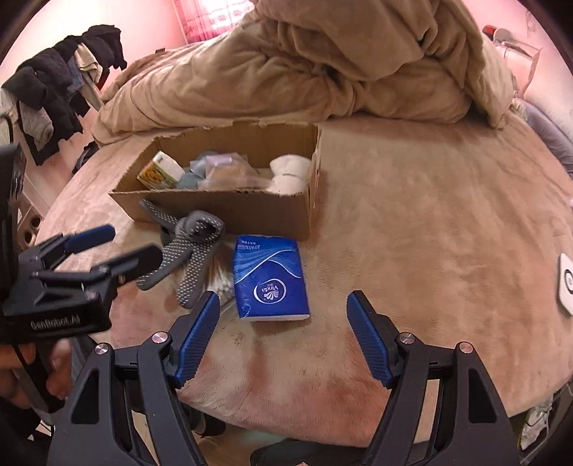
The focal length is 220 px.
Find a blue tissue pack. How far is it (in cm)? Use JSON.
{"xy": [267, 269], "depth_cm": 17.3}
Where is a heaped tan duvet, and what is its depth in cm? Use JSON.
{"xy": [303, 60], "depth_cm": 32.8}
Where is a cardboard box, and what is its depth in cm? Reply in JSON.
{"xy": [247, 212], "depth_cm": 19.4}
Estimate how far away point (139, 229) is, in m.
0.265
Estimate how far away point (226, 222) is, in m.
0.215
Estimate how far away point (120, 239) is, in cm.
26.1
